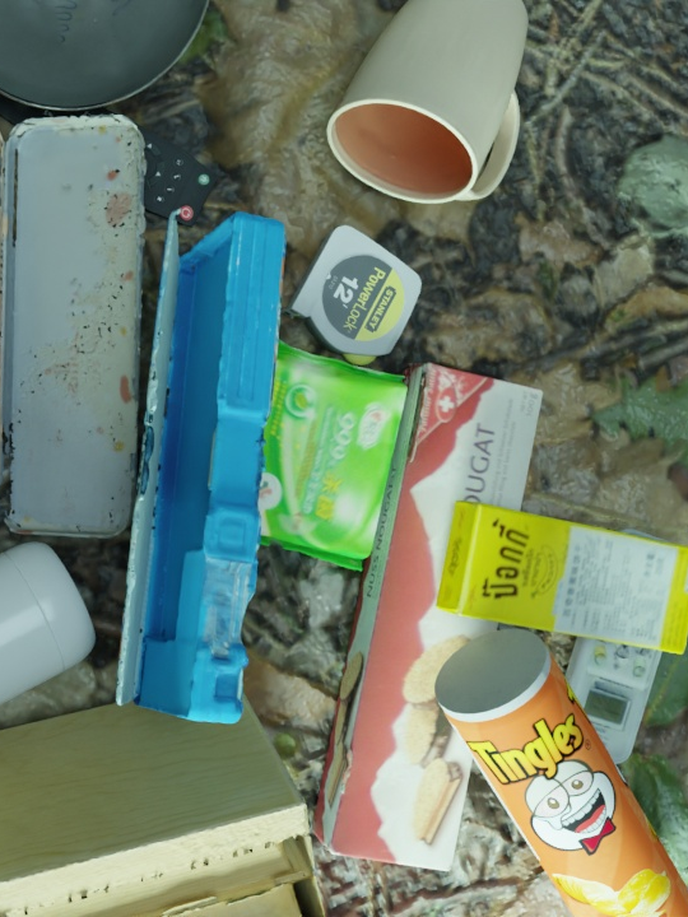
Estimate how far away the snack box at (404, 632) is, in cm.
65.0
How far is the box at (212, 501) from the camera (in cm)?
58.4
